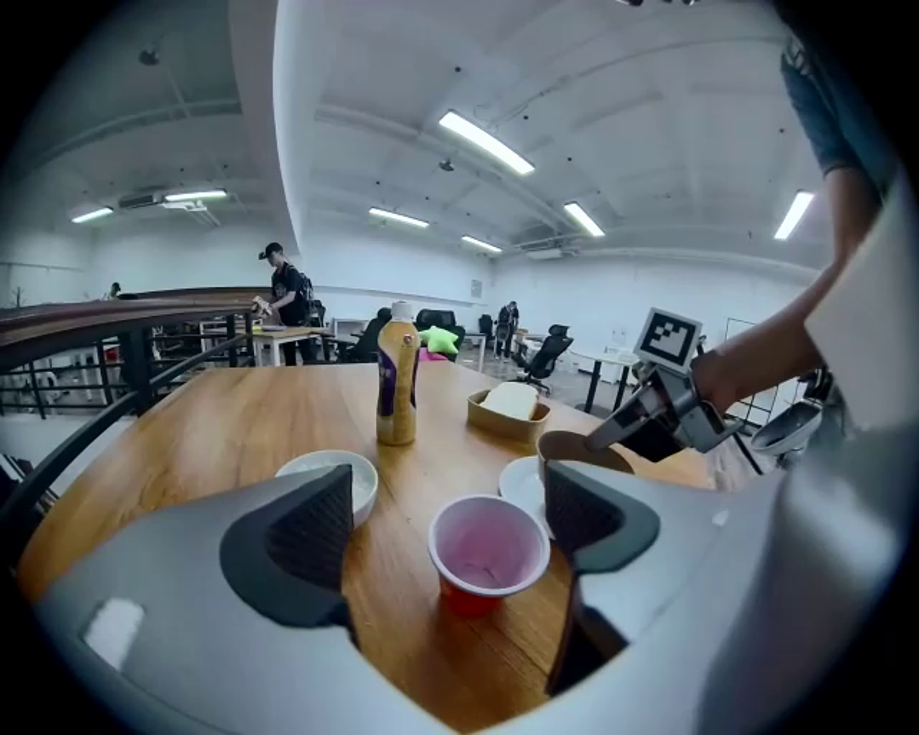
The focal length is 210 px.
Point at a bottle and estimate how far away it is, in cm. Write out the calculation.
Position in the image: (399, 384)
Edge pixels: (397, 445), (399, 303)
Size in pixels = sqrt((399 - 397)^2 + (445 - 303)^2) = 142 px
Physical size: about 21.5 cm
Distance from the camera = focal length * physical size / size in pixels = 210 * 21.5 / 142 = 31.8 cm
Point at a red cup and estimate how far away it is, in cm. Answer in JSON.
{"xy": [488, 553], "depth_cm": 13.4}
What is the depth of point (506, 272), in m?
6.380
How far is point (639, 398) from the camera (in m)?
0.189
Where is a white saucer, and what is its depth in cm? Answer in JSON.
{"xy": [519, 488], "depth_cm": 24.1}
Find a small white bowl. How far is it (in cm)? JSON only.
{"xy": [364, 485], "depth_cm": 18.9}
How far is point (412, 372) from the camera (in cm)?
30.8
